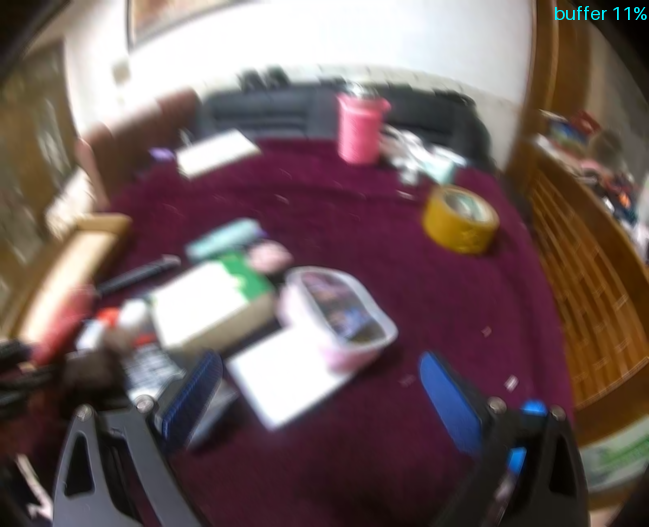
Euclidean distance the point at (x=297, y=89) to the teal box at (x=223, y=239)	139.7 cm
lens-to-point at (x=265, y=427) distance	17.8 cm
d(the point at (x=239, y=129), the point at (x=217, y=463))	164.5 cm
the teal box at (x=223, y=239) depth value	25.5 cm
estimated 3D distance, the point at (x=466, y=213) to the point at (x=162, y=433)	40.5 cm
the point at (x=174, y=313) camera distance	19.9 cm
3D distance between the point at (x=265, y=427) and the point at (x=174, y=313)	12.8 cm
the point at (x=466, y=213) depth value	32.0 cm
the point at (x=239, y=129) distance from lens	130.4 cm
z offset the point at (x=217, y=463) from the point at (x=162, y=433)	9.7 cm
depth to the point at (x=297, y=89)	114.6 cm
